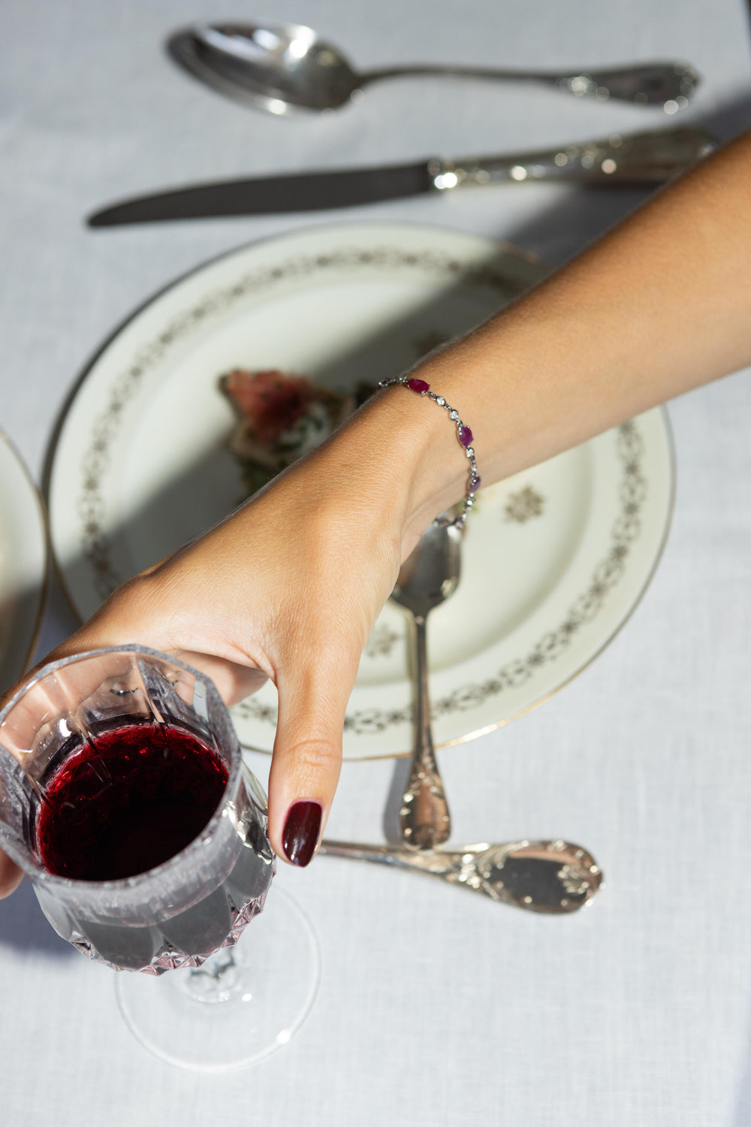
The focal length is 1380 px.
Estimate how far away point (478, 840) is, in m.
0.45
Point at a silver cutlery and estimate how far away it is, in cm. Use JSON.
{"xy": [421, 177], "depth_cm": 55.1}
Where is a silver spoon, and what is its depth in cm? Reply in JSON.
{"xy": [335, 81], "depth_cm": 57.6}
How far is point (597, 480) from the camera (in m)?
0.49
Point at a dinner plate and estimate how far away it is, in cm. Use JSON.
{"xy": [342, 340], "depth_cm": 52.9}
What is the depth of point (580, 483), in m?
0.49
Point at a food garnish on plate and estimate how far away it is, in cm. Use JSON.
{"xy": [279, 419], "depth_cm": 50.5}
